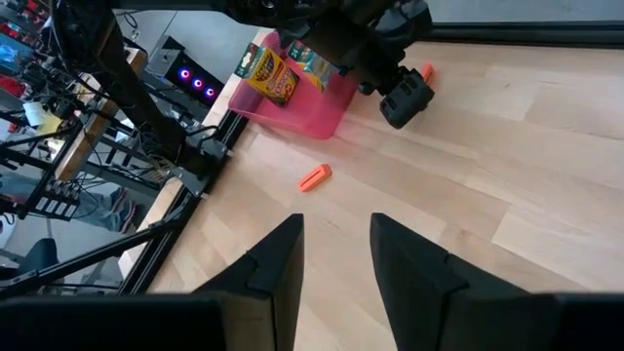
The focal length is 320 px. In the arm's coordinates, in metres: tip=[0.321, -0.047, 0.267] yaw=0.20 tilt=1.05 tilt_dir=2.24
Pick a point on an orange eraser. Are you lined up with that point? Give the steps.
Orange eraser: at (319, 175)
Going straight down, the gripper lands at: (502, 307)
Offset right in the image ≈ -0.200 m
Offset up in the image ≈ 0.206 m
Image right, in the arm's axes = (cos(yaw), sin(yaw)) = (cos(0.20), sin(0.20)) = (0.980, 0.199)
Image up, in the arm's axes = (-sin(yaw), cos(yaw)) = (-0.199, 0.980)
Move = offset right · image right + offset up · image up = -0.200 · (0.980, 0.199) + 0.206 · (-0.199, 0.980) = (-0.237, 0.162) m
Goal = tip + move = (0.321, -0.047) + (-0.237, 0.162) = (0.084, 0.115) m
Distance to move = √((-0.237)² + 0.162²) = 0.287 m
Lined up (within 0.02 m)? 0.287 ≥ 0.02, so no
